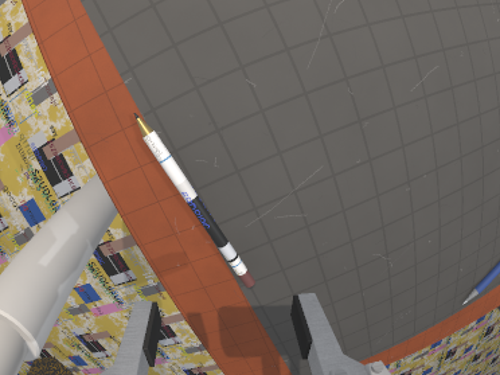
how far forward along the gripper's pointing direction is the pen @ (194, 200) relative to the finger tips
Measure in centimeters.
7.0 cm.
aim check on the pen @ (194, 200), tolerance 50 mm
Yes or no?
Yes.
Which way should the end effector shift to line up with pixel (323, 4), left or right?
Right.
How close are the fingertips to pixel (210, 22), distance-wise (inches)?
6.1 in.
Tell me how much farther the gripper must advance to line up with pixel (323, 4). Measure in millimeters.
79 mm.
